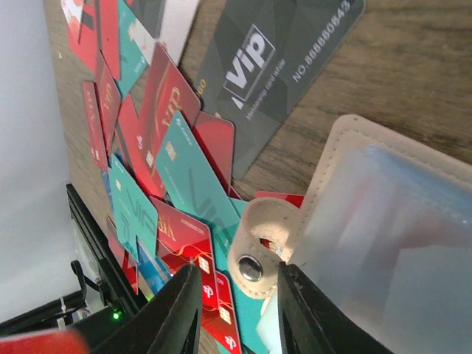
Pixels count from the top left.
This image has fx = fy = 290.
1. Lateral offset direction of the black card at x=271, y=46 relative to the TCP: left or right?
right
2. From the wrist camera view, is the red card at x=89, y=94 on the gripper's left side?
yes
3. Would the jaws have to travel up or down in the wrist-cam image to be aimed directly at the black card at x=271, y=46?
up
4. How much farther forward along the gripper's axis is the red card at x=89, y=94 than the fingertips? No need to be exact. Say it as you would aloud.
nine inches
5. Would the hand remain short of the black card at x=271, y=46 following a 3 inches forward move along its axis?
no
